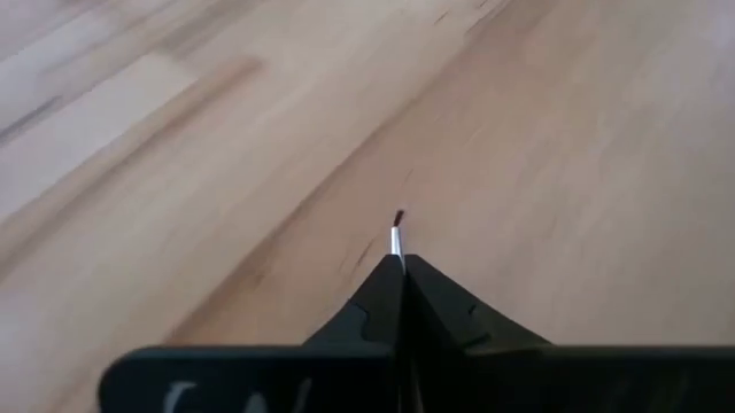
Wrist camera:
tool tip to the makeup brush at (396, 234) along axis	2 cm
